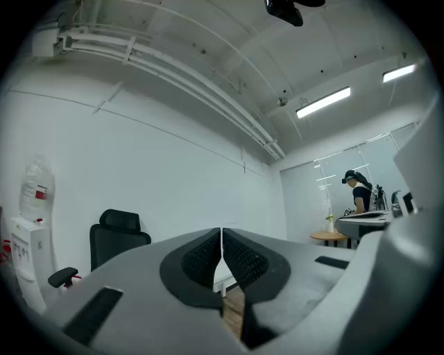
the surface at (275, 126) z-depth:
2875 mm.
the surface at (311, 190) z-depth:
2117 mm.
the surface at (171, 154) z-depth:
1191 mm.
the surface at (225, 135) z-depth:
2071 mm.
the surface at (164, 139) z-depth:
1167 mm.
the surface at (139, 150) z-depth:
945 mm.
